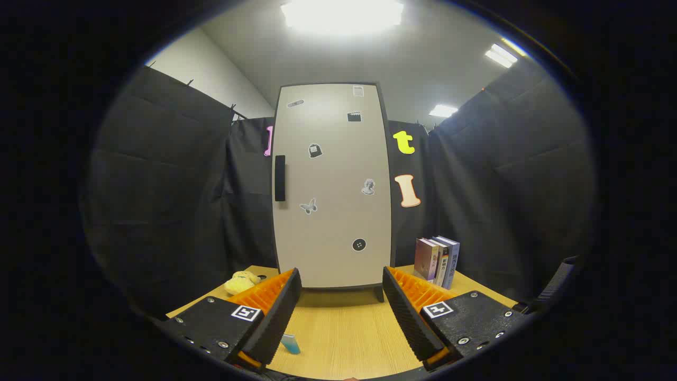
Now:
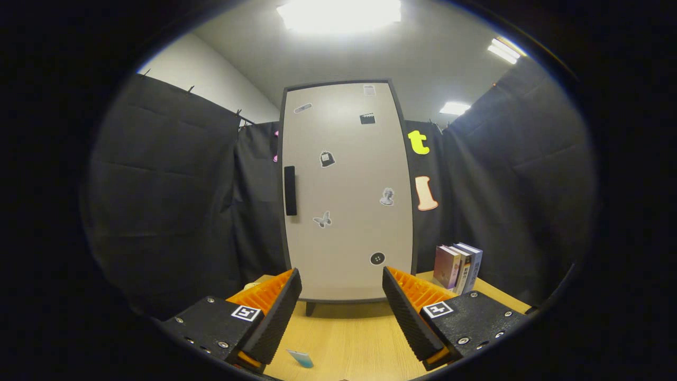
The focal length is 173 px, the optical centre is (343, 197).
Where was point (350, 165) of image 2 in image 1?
[336, 158]
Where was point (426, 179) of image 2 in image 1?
[410, 177]
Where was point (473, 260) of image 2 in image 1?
[451, 251]
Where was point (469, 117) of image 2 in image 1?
[456, 119]
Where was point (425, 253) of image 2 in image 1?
[407, 247]
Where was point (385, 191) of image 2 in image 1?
[366, 182]
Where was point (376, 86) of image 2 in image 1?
[364, 88]
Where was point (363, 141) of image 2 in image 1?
[349, 136]
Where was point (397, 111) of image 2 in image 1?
[381, 111]
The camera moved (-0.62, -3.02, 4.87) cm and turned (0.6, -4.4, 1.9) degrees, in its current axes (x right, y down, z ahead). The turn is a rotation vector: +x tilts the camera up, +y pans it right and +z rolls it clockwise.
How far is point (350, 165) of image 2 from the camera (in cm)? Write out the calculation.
Match in image 1: (336, 158)
Lens distortion: small
Corrected for the turn = (336, 158) rotated by (-0.6, 4.4, -1.9) degrees = (348, 160)
Disparity in y = 160 - 165 = -5 px, too small to triangulate
Depth by eye ~ 45.4 cm
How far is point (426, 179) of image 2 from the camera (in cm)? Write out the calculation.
Match in image 1: (410, 177)
Lens distortion: too large to triangulate
Depth by eye ~ 125.2 cm
